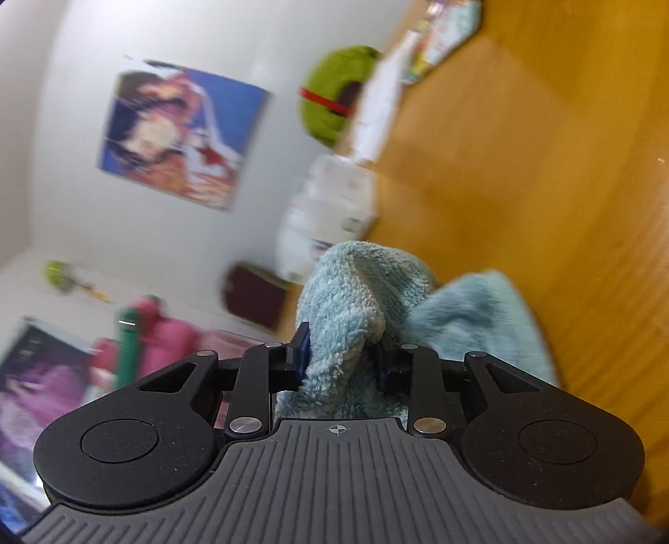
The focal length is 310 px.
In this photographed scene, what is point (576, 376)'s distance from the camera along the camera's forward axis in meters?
0.079

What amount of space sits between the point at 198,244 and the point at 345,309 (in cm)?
177.2

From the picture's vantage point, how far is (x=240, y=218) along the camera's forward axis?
1.637 metres

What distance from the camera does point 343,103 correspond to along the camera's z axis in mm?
1246

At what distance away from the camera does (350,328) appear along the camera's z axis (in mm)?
106

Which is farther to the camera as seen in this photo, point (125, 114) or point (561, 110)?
point (125, 114)

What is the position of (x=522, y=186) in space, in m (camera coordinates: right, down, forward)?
(0.088, -0.038, 0.131)

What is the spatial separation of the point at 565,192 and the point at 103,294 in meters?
2.167

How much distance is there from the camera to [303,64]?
1296mm

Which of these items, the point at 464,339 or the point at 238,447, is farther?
the point at 464,339

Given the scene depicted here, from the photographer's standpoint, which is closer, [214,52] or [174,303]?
[214,52]

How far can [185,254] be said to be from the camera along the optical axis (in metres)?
1.693

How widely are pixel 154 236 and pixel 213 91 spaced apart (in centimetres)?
89.7

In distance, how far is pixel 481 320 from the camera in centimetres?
10.9

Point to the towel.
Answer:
(351, 301)

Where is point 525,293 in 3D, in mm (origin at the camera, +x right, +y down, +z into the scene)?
(76, 12, 113)

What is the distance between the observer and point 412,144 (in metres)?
0.280

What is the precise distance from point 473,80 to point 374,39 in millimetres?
1451
